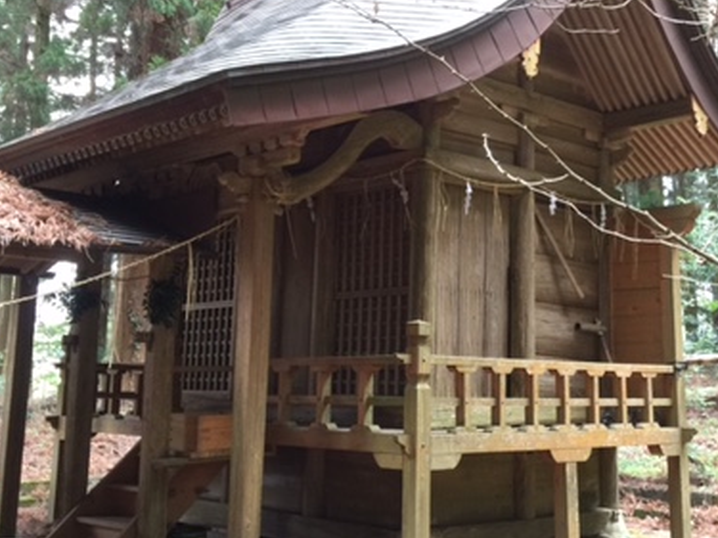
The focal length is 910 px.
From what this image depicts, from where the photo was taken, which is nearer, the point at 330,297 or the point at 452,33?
the point at 452,33

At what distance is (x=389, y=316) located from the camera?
824 centimetres

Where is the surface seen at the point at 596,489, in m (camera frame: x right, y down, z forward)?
(2.60, 2.40, 10.03)

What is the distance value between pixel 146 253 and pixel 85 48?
1968 centimetres

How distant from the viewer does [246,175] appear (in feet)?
23.5

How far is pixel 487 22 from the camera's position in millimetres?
6851

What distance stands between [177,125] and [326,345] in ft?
8.52

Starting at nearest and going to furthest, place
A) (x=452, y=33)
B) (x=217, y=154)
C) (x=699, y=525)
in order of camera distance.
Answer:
(x=452, y=33) → (x=217, y=154) → (x=699, y=525)

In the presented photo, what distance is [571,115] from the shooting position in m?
9.44

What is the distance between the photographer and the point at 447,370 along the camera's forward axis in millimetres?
8186

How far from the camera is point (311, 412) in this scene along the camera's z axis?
340 inches

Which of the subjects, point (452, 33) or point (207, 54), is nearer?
point (452, 33)

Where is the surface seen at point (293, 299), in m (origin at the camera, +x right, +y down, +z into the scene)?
(-0.64, 0.30, 9.09)

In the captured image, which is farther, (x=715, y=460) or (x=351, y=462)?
(x=715, y=460)

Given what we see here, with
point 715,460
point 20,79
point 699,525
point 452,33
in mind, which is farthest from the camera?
point 20,79

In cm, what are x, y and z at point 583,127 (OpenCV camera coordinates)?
(239, -151, 958)

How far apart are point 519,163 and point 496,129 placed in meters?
0.42

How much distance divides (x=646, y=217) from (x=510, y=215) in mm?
6291

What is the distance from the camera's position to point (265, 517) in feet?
30.3

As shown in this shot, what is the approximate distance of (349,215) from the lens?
873 centimetres

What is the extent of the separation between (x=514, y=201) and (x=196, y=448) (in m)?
3.74

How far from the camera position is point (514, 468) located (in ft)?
29.7

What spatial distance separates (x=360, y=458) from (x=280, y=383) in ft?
4.33
